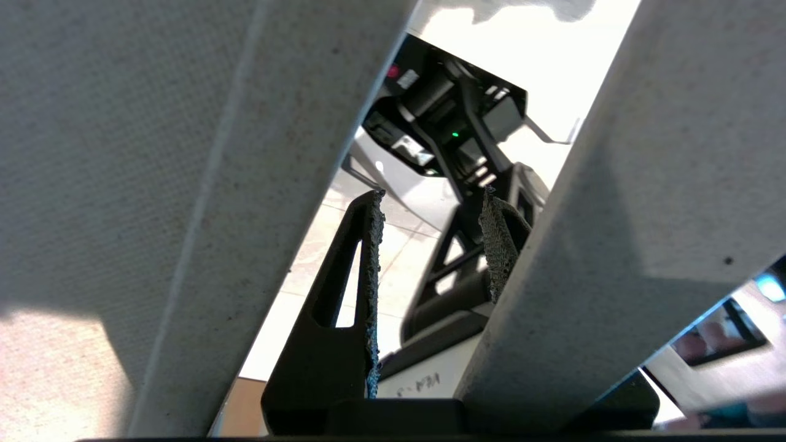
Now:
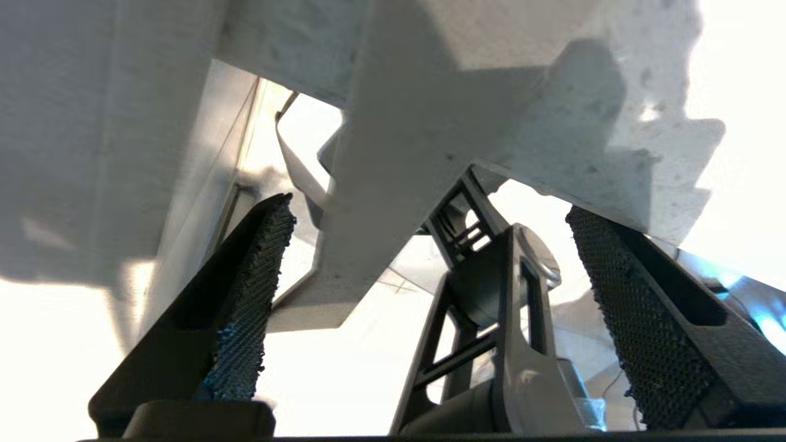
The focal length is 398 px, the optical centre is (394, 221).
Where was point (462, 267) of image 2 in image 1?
[469, 201]
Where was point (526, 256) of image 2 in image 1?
[524, 188]
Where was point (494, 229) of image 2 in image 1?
[499, 167]
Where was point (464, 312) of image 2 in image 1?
[470, 236]
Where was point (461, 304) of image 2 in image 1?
[466, 230]
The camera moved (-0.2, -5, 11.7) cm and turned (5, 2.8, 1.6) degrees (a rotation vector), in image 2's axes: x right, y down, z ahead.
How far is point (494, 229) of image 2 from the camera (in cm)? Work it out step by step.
Same point in image 1: (499, 167)
Lens distortion: small
With the camera's turn undone = (499, 167) rotated by (-5, -2.8, -1.6) degrees = (477, 200)
Disparity in y = 200 - 229 = -29 px
Pixels from centre = 200 - 221 = -21 px
Depth = (focal length * move down - pixels from centre * move ahead) / disparity = (398 * (-5) - (-21) * 11.7) / (-29) = (-1990 - (-245.7)) / (-29) = -1744.3 / (-29) = 60.1 cm
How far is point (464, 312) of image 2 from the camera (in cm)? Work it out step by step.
Same point in image 1: (470, 236)
Lens distortion: small
With the camera's turn undone = (470, 236) rotated by (-5, -2.8, -1.6) degrees = (451, 269)
Disparity in y = 269 - 312 = -43 px
Pixels from centre = 269 - 221 = 48 px
Depth = (focal length * move down - pixels from centre * move ahead) / disparity = (398 * (-5) - 48 * 11.7) / (-43) = (-1990 - 561.6) / (-43) = -2551.6 / (-43) = 59.3 cm
